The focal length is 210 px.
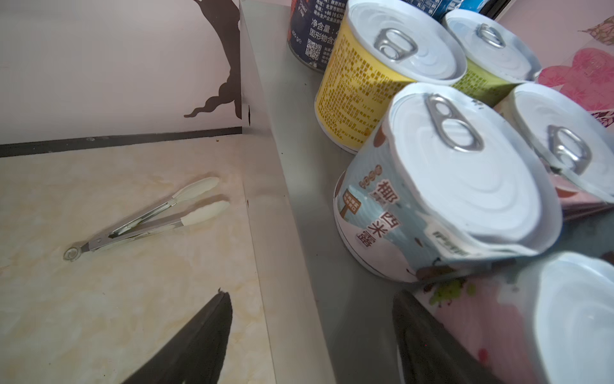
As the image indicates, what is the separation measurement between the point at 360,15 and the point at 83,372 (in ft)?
1.701

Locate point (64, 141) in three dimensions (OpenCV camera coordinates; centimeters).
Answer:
(-51.1, -7.8, 44.4)

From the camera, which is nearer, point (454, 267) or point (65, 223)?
point (454, 267)

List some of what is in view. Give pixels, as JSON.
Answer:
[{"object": "pink-labelled tin", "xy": [481, 329]}]

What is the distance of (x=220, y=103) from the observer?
1.724ft

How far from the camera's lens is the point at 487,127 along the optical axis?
0.323 ft

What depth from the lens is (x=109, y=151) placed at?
0.451m

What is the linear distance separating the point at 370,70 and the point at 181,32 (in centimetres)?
42.9

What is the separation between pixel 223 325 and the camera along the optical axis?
88mm

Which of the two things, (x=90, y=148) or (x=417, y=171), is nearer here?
(x=417, y=171)

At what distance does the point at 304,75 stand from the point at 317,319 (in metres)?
0.162

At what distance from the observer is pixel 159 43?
1.265 feet

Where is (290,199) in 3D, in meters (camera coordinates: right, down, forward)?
(-0.011, 0.009, 0.124)

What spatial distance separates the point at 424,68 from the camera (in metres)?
0.111

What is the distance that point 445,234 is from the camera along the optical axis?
7.0 cm

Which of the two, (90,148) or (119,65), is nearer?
(119,65)

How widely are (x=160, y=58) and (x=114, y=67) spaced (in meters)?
0.079

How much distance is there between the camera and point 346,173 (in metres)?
0.113
